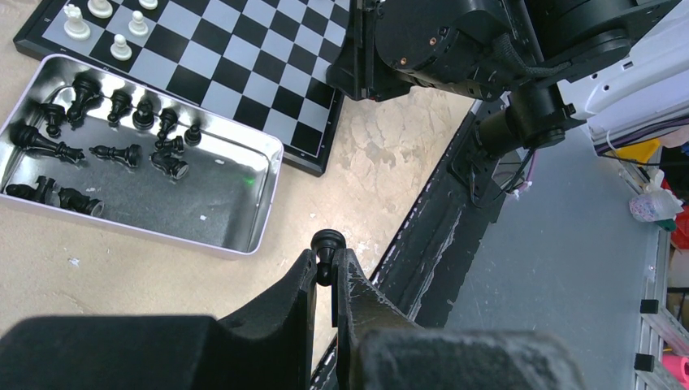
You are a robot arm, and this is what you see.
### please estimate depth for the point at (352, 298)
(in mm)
I'd estimate 92 mm.

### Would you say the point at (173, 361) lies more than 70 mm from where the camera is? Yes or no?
No

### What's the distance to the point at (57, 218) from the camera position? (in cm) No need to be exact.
It's about 27 cm away.

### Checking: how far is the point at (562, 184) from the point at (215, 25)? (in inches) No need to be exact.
That's roughly 24 in.

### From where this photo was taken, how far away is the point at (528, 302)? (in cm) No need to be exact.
Depth: 51 cm.

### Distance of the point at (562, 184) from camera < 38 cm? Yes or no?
No

